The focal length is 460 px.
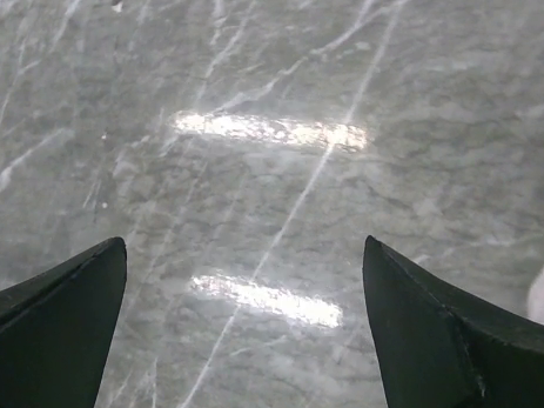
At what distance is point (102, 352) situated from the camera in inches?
5.03

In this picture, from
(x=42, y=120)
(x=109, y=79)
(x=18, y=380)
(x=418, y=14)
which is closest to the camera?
(x=18, y=380)

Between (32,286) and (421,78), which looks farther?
(421,78)

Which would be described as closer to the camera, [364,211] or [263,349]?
[364,211]

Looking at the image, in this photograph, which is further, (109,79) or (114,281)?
(109,79)

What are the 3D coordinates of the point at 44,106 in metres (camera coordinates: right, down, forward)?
(-0.199, -0.085, 0.394)

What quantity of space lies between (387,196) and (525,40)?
114mm

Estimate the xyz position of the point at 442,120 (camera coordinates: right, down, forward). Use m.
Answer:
(0.099, -0.049, 0.270)

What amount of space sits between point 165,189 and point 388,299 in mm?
254

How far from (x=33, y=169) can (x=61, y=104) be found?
0.214 feet

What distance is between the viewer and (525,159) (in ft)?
0.835

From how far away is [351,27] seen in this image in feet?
0.949

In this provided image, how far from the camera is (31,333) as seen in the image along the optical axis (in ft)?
0.289

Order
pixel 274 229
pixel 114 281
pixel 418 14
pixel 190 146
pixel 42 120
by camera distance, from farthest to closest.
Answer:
pixel 42 120
pixel 190 146
pixel 274 229
pixel 418 14
pixel 114 281

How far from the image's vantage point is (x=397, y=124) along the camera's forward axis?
280 millimetres

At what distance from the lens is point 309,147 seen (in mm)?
302

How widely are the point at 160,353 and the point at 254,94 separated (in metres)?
0.205

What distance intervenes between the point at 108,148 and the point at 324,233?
18.9 cm

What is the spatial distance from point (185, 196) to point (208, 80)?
8.6 centimetres

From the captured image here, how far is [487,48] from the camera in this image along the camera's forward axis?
26.0 cm

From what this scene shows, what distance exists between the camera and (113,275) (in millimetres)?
136

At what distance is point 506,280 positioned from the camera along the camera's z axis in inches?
10.21

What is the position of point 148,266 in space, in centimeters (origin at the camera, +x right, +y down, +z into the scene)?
(-9.5, 4.8, 35.3)
